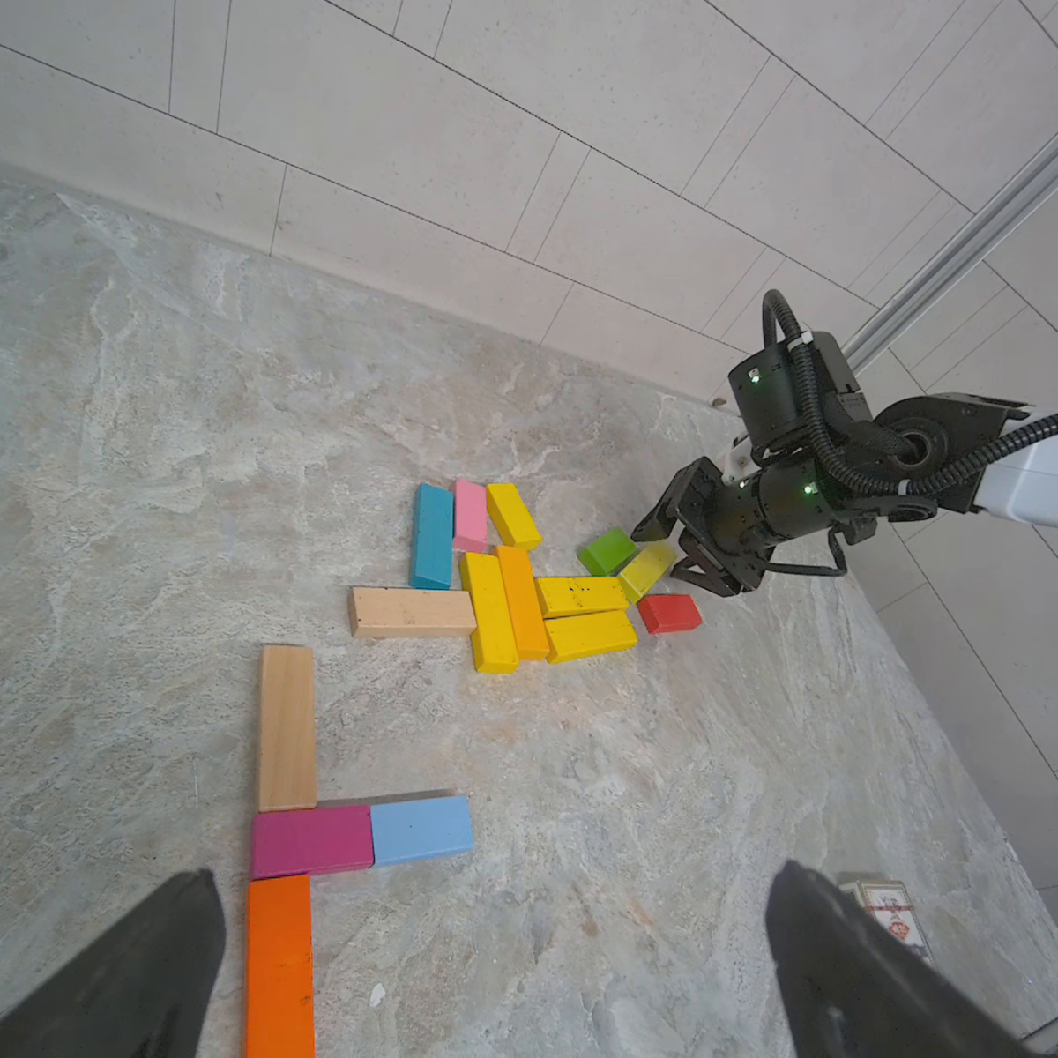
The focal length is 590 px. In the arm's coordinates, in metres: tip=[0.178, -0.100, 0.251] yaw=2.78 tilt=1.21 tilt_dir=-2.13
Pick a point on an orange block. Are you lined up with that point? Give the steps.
Orange block: pixel (281, 962)
Spot straight below the gripper: (254, 1009)
Offset right in the picture ~ 0.008 m
Offset up in the picture ~ 0.017 m
Picture right, in the arm's axes = (cos(yaw), sin(yaw)) = (cos(2.78), sin(2.78)) = (-0.935, 0.354)
Picture up, in the arm's axes = (-sin(yaw), cos(yaw)) = (-0.354, -0.935)
Move = offset right * picture right + offset up * picture up = 0.008 * (-0.935, 0.354) + 0.017 * (-0.354, -0.935) = (-0.013, -0.013) m
Goal = tip + move = (0.178, -0.100) + (-0.013, -0.013) = (0.165, -0.113) m
Distance to move = sqrt((-0.013)**2 + (-0.013)**2) = 0.018 m
Lined up (within 0.02 m)? 0.018 < 0.02, so yes
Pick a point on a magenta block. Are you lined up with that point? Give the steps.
Magenta block: pixel (313, 840)
Spot straight below the gripper: (254, 1009)
Offset right in the picture ~ 0.012 m
Offset up in the picture ~ 0.065 m
Picture right, in the arm's axes = (cos(yaw), sin(yaw)) = (cos(2.78), sin(2.78)) = (-0.935, 0.354)
Picture up, in the arm's axes = (-sin(yaw), cos(yaw)) = (-0.354, -0.935)
Move = offset right * picture right + offset up * picture up = 0.012 * (-0.935, 0.354) + 0.065 * (-0.354, -0.935) = (-0.034, -0.057) m
Goal = tip + move = (0.178, -0.100) + (-0.034, -0.057) = (0.144, -0.157) m
Distance to move = sqrt((-0.034)**2 + (-0.057)**2) = 0.066 m
Lined up (within 0.02 m)? 0.066 >= 0.02, so no
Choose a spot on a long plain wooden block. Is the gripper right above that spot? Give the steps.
Long plain wooden block: pixel (288, 729)
Spot straight below the gripper: (254, 1009)
Offset right in the picture ~ -0.012 m (measured parallel to the ground, though from here the point appears right of the landing spot)
Offset up in the picture ~ 0.115 m
Picture right, in the arm's axes = (cos(yaw), sin(yaw)) = (cos(2.78), sin(2.78)) = (-0.935, 0.354)
Picture up, in the arm's axes = (-sin(yaw), cos(yaw)) = (-0.354, -0.935)
Move = offset right * picture right + offset up * picture up = -0.012 * (-0.935, 0.354) + 0.115 * (-0.354, -0.935) = (-0.029, -0.112) m
Goal = tip + move = (0.178, -0.100) + (-0.029, -0.112) = (0.149, -0.212) m
Distance to move = sqrt((-0.029)**2 + (-0.112)**2) = 0.116 m
Lined up (within 0.02 m)? 0.116 >= 0.02, so no
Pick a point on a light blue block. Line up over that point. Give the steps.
Light blue block: pixel (421, 829)
Spot straight below the gripper: (254, 1009)
Offset right in the picture ~ 0.068 m
Offset up in the picture ~ 0.077 m
Picture right, in the arm's axes = (cos(yaw), sin(yaw)) = (cos(2.78), sin(2.78)) = (-0.935, 0.354)
Picture up, in the arm's axes = (-sin(yaw), cos(yaw)) = (-0.354, -0.935)
Move = offset right * picture right + offset up * picture up = 0.068 * (-0.935, 0.354) + 0.077 * (-0.354, -0.935) = (-0.091, -0.048) m
Goal = tip + move = (0.178, -0.100) + (-0.091, -0.048) = (0.087, -0.148) m
Distance to move = sqrt((-0.091)**2 + (-0.048)**2) = 0.103 m
Lined up before the move (within 0.02 m)? 0.103 >= 0.02, so no
